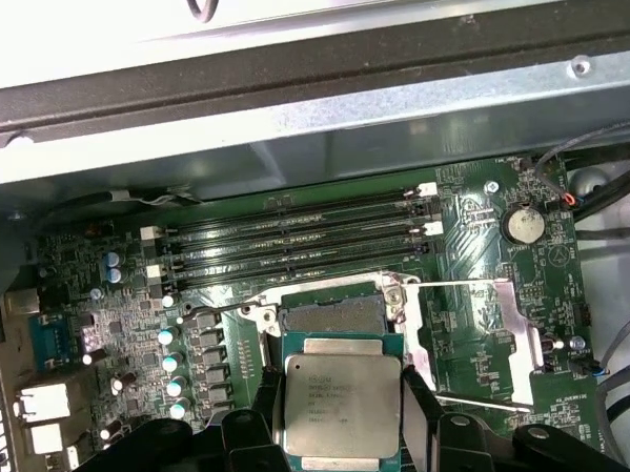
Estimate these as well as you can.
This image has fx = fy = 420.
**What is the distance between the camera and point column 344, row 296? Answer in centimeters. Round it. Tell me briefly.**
23 centimetres, roughly.

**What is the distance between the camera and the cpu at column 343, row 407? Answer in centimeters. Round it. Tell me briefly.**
15 centimetres, roughly.

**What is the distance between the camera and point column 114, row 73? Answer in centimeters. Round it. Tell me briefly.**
8 centimetres, roughly.

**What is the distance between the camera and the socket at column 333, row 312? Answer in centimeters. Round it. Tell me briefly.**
23 centimetres, roughly.

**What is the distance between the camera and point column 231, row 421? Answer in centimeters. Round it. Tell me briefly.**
11 centimetres, roughly.

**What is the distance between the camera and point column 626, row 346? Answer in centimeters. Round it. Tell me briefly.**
25 centimetres, roughly.

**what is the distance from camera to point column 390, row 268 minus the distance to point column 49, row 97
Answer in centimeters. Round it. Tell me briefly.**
Estimated 15 centimetres.

